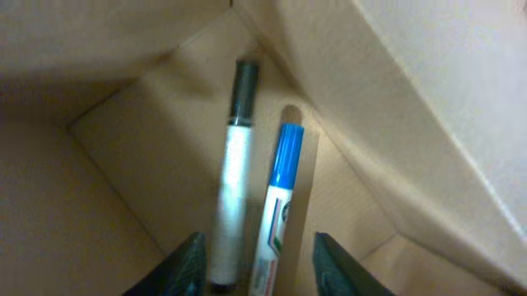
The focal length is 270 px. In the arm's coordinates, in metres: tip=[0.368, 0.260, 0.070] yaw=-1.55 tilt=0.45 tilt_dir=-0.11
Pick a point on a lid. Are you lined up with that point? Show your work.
Lid: at (291, 132)
Where the gripper would land: (253, 203)
Gap right in the image ≈ 0.023 m
Gap up in the image ≈ 0.045 m
Image right, in the arm's axes = (cos(yaw), sin(yaw)) = (cos(-1.55), sin(-1.55)) = (0.021, -1.000)
Image up, in the arm's axes = (-sin(yaw), cos(yaw)) = (1.000, 0.021)
Move = gap right * image right + gap up * image up = 0.023 * (0.021, -1.000) + 0.045 * (1.000, 0.021) = (0.045, -0.022) m
Target = tip + move = (0.368, 0.260) + (0.045, -0.022) = (0.413, 0.238) m
Length of the move = sqrt(0.045^2 + (-0.022)^2) = 0.050 m
Lined up (within 0.02 m)? 0.050 >= 0.02, so no
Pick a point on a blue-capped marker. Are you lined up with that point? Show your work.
Blue-capped marker: at (282, 179)
Where the gripper would land: (253, 203)
Gap right in the image ≈ 0.017 m
Gap up in the image ≈ 0.017 m
Image right, in the arm's axes = (cos(yaw), sin(yaw)) = (cos(-1.55), sin(-1.55)) = (0.021, -1.000)
Image up, in the arm's axes = (-sin(yaw), cos(yaw)) = (1.000, 0.021)
Move = gap right * image right + gap up * image up = 0.017 * (0.021, -1.000) + 0.017 * (1.000, 0.021) = (0.017, -0.017) m
Target = tip + move = (0.368, 0.260) + (0.017, -0.017) = (0.385, 0.243) m
Length of the move = sqrt(0.017^2 + (-0.017)^2) = 0.024 m
Lined up (within 0.02 m)? 0.024 >= 0.02, so no
